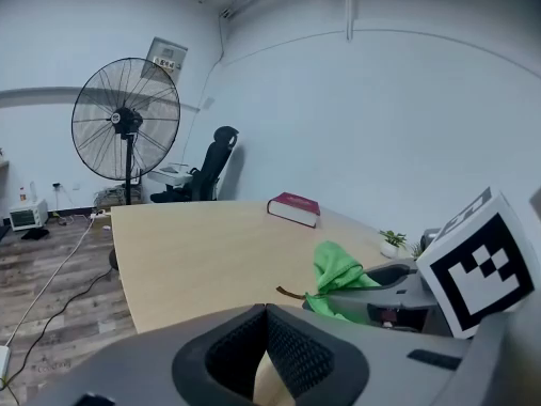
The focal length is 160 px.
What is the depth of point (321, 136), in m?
0.991
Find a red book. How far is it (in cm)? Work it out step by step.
Position in the image: (295, 207)
Opposite edges: (270, 200), (318, 215)
Apparent size = sqrt((318 - 270)^2 + (215 - 200)^2) = 50 px
Actual size: about 16.3 cm
Depth = focal length * actual size / apparent size = 160 * 16.3 / 50 = 52.2 cm
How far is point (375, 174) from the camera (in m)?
0.809
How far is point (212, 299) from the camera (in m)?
0.179
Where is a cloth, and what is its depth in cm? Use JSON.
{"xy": [337, 270], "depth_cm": 17.4}
